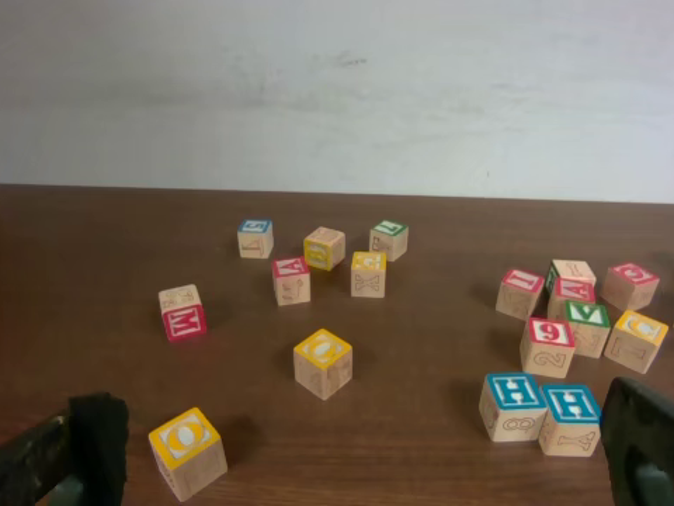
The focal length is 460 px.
What's the depth to point column 496, row 450?
28.1 centimetres.
Of the two, point column 222, row 253 and point column 48, row 75, which is closest to the camera?
Point column 222, row 253.
In terms of depth, which comes first from the camera: point column 219, row 38 or point column 186, row 176?
Point column 219, row 38.
Checking: how far is point column 451, row 163 from my camera right now?
60.1 centimetres.
What's the z-distance of point column 386, row 148 from the camera?
59.9 centimetres.
Can you estimate how far point column 222, row 253 is from point column 219, row 38?
26.3 centimetres.
